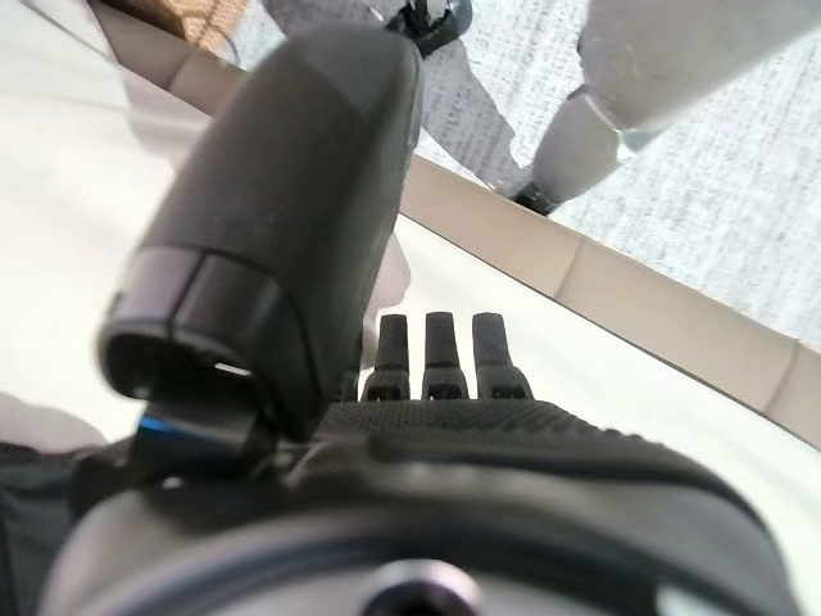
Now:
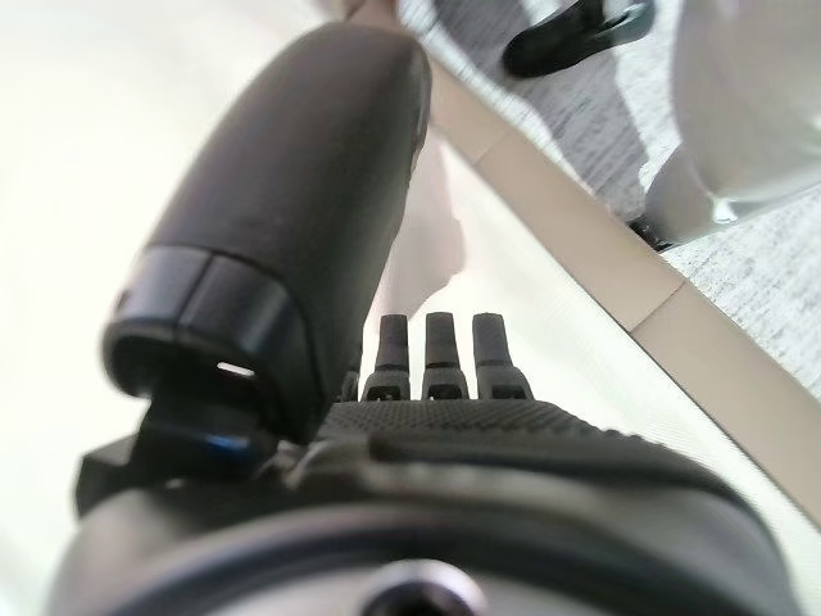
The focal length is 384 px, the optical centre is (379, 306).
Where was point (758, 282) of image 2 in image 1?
[632, 215]
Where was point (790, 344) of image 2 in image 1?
[674, 259]
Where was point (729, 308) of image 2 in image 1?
[617, 245]
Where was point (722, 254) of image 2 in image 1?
[596, 201]
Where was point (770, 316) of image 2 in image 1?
[650, 240]
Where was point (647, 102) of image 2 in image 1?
[490, 85]
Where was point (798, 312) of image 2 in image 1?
[671, 230]
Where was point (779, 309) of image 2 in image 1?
[655, 233]
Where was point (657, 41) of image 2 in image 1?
[478, 30]
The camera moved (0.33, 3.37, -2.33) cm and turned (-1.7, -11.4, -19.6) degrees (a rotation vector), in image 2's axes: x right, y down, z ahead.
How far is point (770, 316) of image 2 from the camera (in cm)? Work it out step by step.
In image 1: (650, 240)
Lens distortion: small
Corrected for the turn = (650, 240) rotated by (1.7, 11.4, 19.6) degrees = (795, 343)
Disparity in y = 343 - 316 = 27 px
Pixels from centre = 343 - 306 = 37 px
Depth = (focal length · move down - pixels from centre · move ahead) / disparity = (384 · 3.37 - 37 · (-2.33)) / 27 = (1294.08 - (-86.21)) / 27 = 1380.29 / 27 = 51.1 cm
